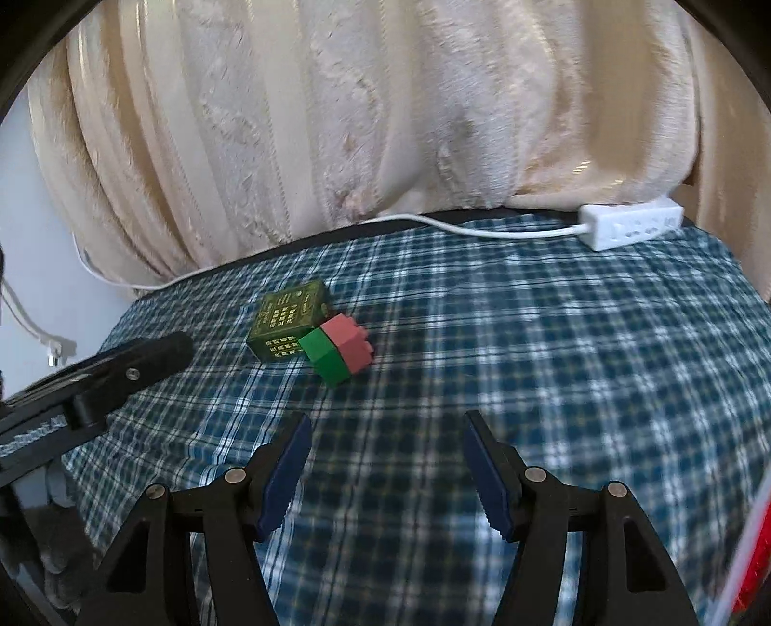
- Nudge the green brick at column 319, row 348 a little rightward in the picture: are the white power strip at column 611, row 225 and the green brick at column 319, row 348 then further apart or closer together?
= closer together
- Which half of the photo should I crop off to remove the white power strip, right or left?
= right
